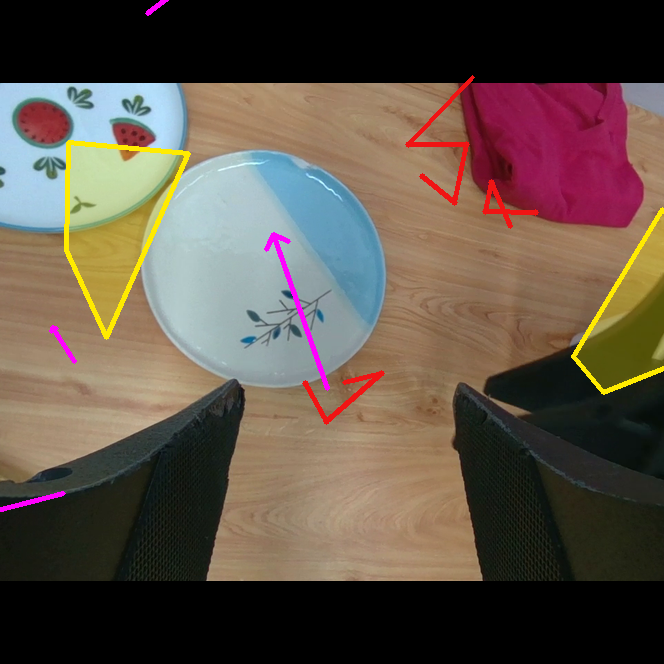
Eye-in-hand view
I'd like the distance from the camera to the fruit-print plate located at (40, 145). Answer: 343 mm
